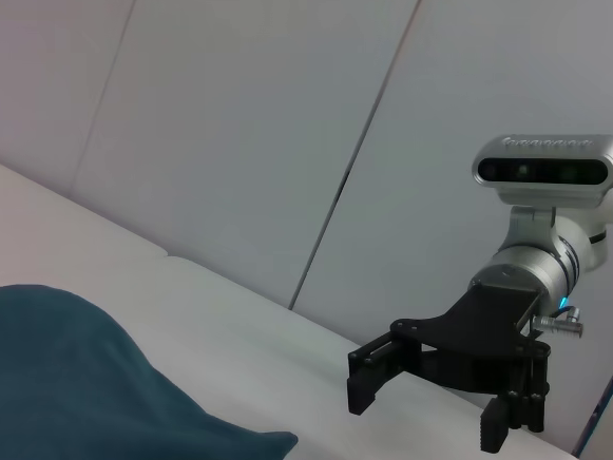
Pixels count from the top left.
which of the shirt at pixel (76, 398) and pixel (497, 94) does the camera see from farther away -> pixel (497, 94)
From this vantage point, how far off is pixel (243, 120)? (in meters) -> 0.905
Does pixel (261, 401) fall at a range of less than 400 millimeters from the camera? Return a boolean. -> False
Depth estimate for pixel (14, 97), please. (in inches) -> 39.6
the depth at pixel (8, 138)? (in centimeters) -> 101.3
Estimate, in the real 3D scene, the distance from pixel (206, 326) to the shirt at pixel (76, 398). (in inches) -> 10.3
